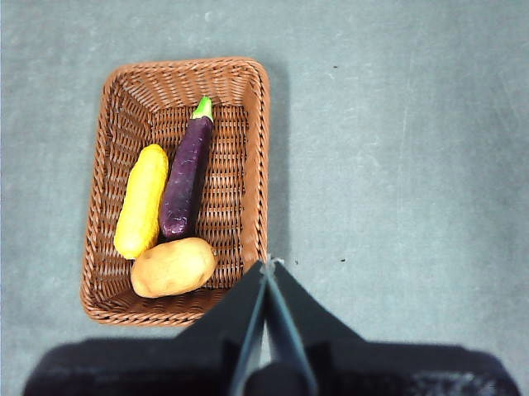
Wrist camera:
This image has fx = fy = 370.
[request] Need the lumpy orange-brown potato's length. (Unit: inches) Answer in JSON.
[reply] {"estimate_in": 3.4}
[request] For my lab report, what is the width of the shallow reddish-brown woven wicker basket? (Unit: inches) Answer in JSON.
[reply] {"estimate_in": 7.5}
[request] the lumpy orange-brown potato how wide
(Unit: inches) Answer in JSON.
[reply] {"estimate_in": 2.1}
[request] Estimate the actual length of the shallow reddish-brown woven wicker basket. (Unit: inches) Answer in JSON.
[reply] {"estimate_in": 11.4}
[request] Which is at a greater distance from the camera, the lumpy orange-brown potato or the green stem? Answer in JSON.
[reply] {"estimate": "green stem"}
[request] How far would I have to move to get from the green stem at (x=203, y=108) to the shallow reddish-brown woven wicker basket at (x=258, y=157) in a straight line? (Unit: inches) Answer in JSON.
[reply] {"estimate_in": 3.7}
